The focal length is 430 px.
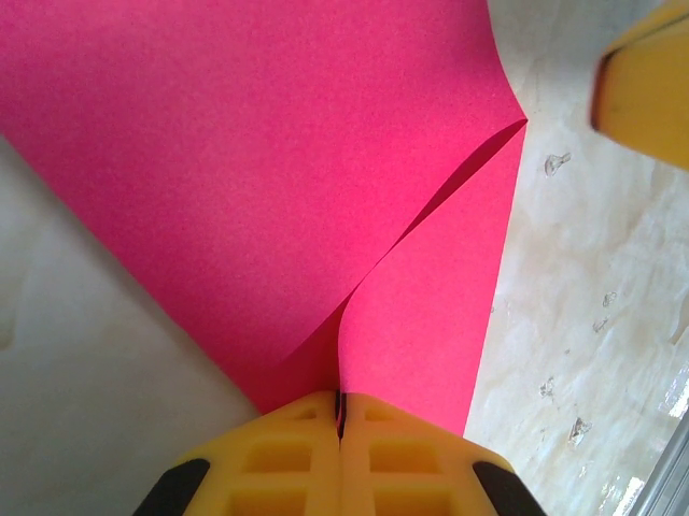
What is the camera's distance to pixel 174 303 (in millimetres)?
71

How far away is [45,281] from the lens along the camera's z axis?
0.061 meters

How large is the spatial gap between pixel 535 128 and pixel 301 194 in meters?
0.078

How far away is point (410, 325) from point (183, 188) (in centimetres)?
6.1

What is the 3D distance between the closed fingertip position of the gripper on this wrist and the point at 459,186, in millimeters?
61

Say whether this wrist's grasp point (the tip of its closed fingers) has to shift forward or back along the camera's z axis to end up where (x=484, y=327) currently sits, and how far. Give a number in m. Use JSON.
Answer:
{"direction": "forward", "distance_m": 0.028}

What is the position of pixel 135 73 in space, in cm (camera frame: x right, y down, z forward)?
(-2.9, -2.7, 6.1)

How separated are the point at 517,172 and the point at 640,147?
0.045m

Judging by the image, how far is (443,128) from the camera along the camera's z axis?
97mm

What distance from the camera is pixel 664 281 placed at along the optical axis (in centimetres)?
19.6

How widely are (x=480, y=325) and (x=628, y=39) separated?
0.075m

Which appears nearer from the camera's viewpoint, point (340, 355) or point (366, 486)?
point (366, 486)

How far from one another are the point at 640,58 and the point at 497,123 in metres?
0.040

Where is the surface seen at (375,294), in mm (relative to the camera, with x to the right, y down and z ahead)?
(8, 7, 94)

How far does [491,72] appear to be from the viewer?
0.103m

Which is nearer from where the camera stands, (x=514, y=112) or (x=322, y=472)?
(x=322, y=472)

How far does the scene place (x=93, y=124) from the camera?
2.34 inches

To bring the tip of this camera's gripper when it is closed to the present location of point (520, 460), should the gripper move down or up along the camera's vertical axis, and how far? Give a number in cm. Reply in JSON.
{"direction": "down", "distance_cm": 3.7}

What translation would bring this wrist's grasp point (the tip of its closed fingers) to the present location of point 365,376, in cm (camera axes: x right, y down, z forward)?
(0.6, -0.8, 0.4)

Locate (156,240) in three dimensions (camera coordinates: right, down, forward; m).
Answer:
(-0.029, -0.003, 0.067)

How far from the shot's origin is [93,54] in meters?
0.058

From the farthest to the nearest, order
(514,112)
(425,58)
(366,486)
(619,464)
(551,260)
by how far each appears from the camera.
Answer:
(619,464) → (551,260) → (514,112) → (425,58) → (366,486)

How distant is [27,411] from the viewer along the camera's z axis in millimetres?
62

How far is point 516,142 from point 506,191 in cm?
1.3

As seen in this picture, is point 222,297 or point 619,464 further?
point 619,464

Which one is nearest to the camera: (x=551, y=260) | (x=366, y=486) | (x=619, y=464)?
(x=366, y=486)

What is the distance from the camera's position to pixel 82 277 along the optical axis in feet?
0.207
